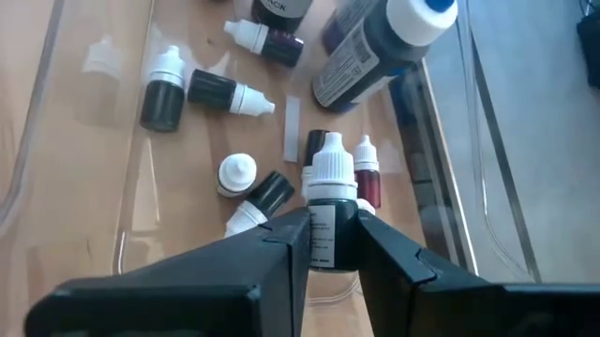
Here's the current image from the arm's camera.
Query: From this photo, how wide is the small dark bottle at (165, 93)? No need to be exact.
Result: 2 cm
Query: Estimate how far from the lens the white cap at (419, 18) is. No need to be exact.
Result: 13 cm
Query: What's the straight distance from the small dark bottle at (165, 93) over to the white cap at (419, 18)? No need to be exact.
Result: 13 cm
